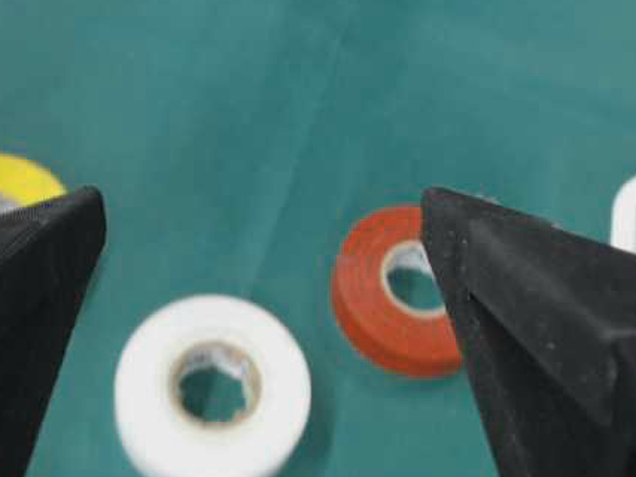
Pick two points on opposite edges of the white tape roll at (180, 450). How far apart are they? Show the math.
True size ≈ 7.4 cm
Edge pixels: (115, 392), (310, 392)
Apparent size = 310 - 115 = 195 px
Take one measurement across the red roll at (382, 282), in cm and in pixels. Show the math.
True size ≈ 7.0 cm
Edge pixels: (365, 218), (409, 376)
Apparent size = √((409 - 365)² + (376 - 218)²) = 164 px
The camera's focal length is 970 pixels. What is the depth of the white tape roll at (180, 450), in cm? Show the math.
Distance = focal length × true size / apparent size = 970 × 7.4 / 195 = 36.8 cm
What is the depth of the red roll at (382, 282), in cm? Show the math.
Distance = focal length × true size / apparent size = 970 × 7.0 / 164 = 41.4 cm
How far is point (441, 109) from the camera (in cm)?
48.9
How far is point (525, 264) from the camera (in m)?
0.109
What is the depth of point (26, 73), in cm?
46.2
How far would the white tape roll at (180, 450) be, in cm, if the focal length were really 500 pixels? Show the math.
Distance = focal length × true size / apparent size = 500 × 7.4 / 195 = 19.0 cm
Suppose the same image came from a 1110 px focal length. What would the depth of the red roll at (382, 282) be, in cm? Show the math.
Distance = focal length × true size / apparent size = 1110 × 7.0 / 164 = 47.4 cm
